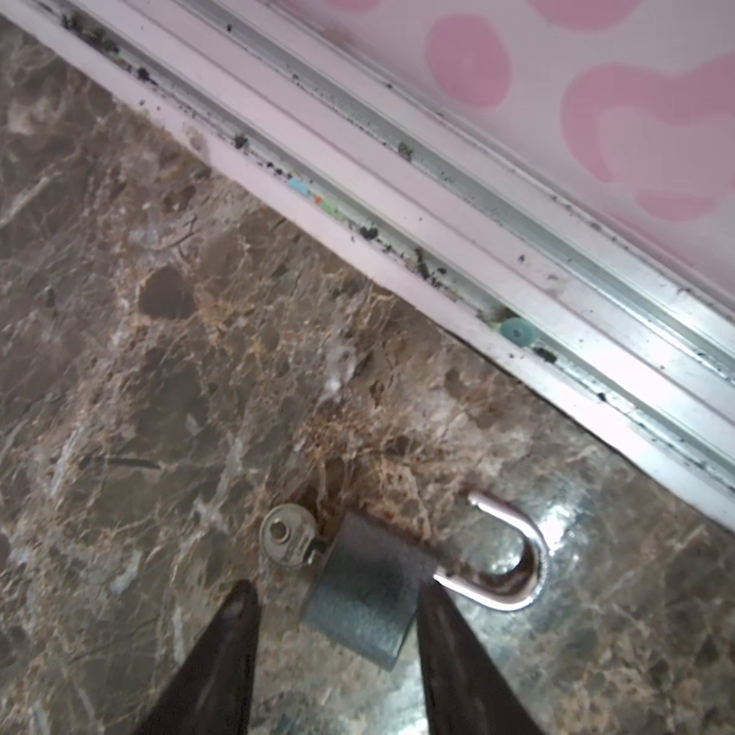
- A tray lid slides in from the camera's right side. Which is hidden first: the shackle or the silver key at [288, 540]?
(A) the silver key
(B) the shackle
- B
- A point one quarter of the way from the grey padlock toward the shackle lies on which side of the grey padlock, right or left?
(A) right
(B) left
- A
